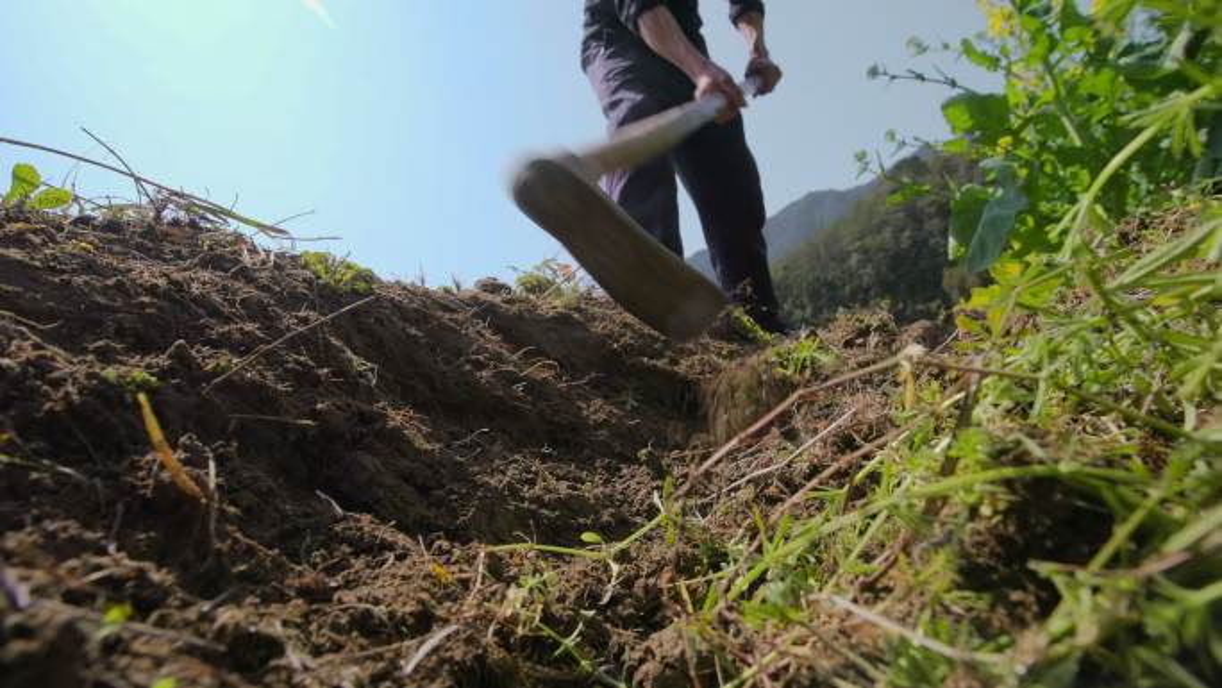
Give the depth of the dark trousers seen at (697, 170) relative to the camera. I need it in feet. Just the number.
7.2
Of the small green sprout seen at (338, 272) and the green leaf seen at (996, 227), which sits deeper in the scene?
small green sprout
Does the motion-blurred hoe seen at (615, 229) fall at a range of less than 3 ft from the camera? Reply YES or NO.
NO
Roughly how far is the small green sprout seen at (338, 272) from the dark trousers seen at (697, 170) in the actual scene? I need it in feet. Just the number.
3.6
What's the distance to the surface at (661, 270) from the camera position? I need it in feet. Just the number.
4.5
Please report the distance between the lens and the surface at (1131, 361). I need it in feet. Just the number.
2.5
